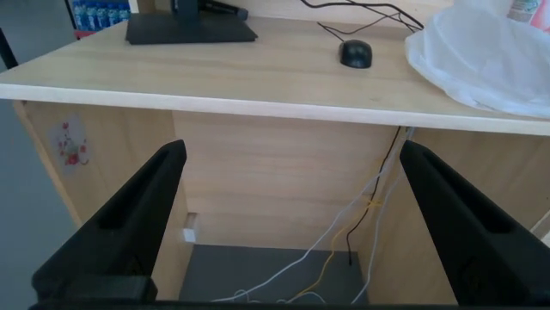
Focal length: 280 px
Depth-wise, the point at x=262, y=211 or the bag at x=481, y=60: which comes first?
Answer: the bag at x=481, y=60
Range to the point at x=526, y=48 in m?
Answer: 0.294 m
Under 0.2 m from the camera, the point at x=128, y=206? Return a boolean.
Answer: true
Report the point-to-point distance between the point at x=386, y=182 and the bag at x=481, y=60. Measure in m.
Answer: 0.660 m
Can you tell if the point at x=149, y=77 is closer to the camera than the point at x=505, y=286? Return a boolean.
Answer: false
